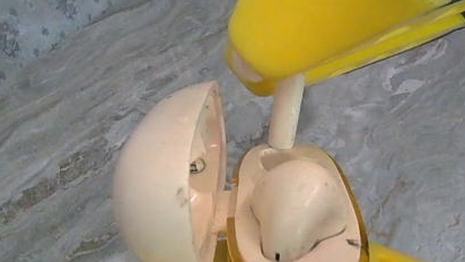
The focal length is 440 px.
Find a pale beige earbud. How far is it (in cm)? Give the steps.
Position in the image: (298, 198)
Endpoints: (288, 161), (311, 249)
Size in pixels = √((311 - 288)² + (249 - 161)²) = 91 px
Real size ≈ 1.4 cm
Depth = focal length · real size / size in pixels = 440 · 1.4 / 91 = 6.8 cm
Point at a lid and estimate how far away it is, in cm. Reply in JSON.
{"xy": [173, 160], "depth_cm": 6.4}
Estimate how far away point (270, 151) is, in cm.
8.3
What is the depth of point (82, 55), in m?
0.59
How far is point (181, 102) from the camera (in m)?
0.07
